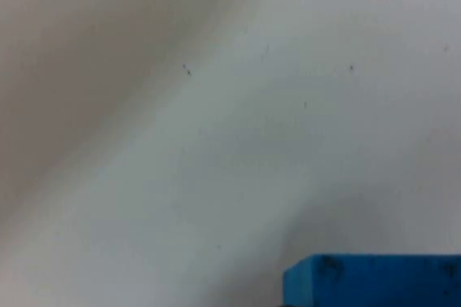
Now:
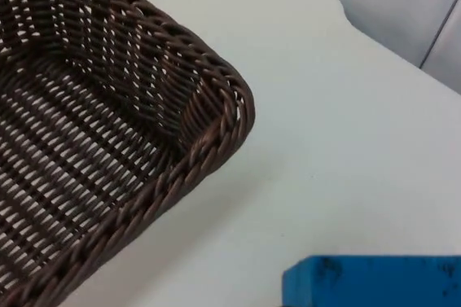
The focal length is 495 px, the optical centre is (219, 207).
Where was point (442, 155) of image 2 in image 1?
out of view
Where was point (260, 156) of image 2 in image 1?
out of view
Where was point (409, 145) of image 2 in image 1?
out of view
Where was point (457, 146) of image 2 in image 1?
out of view
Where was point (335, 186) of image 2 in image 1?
out of view
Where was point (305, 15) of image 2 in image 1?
out of view
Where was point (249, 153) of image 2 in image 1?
out of view
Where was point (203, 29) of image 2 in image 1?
out of view
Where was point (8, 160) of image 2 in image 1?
out of view
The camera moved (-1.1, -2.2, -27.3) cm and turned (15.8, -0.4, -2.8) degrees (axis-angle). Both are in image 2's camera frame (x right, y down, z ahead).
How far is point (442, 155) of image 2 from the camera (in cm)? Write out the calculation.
In image 1: out of view, so can't triangulate
Depth by eye: about 51.8 cm
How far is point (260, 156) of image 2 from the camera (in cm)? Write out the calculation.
In image 1: out of view, so can't triangulate
Depth by eye: about 50.3 cm
